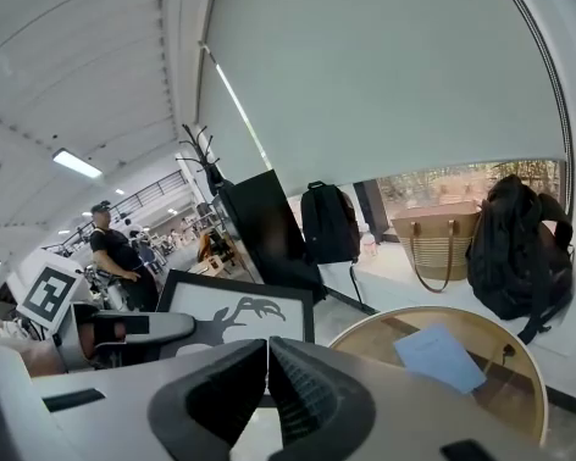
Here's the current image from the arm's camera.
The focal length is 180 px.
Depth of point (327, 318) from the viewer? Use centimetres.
~122.9 cm

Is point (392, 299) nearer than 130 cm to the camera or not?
yes

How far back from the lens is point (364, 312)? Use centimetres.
~112.9 cm

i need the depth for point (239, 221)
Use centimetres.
~110.1 cm

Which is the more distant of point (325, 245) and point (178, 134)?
point (178, 134)

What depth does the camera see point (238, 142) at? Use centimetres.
~196.8 cm

